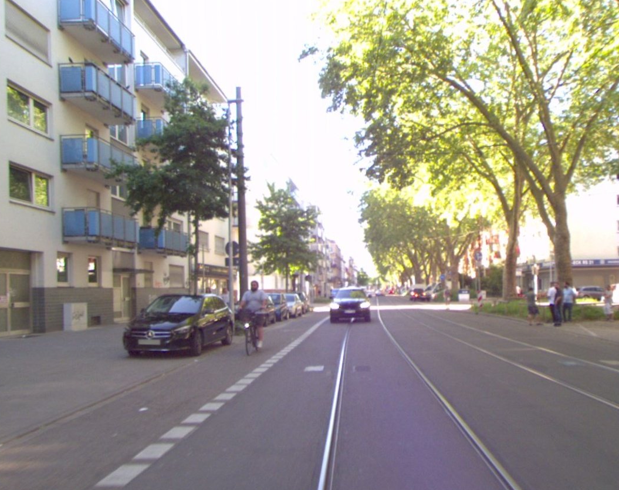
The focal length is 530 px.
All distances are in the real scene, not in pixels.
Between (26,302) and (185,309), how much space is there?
7.02 m

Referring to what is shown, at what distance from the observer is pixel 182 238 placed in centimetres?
2998

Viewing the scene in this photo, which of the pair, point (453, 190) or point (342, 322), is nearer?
point (342, 322)

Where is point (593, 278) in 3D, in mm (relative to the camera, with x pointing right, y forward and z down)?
(30401, 54421, 3693)

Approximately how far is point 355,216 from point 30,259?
163 ft

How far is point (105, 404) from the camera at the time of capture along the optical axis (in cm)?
832

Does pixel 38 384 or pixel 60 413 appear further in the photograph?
pixel 38 384

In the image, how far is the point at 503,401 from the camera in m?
7.55

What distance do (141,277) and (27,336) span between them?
8.46 meters

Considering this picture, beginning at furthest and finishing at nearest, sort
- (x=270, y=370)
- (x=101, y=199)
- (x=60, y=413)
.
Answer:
(x=101, y=199) → (x=270, y=370) → (x=60, y=413)

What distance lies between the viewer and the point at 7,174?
61.0 feet

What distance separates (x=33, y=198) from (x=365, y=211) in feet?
145

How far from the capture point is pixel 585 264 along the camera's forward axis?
53.3 meters

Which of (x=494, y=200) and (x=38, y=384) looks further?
(x=494, y=200)

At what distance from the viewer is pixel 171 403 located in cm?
833

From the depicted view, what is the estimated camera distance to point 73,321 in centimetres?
2103

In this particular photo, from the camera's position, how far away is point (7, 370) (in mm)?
11939

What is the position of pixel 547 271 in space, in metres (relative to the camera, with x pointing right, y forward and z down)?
(26.56, 57.31, 3.03)

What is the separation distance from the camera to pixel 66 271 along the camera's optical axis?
2191 cm

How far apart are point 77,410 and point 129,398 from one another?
43.7 inches

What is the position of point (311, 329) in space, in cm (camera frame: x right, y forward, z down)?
(16, 2284, 371)

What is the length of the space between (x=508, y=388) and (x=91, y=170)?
59.5 ft

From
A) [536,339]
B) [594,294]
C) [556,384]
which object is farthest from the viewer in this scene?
[594,294]
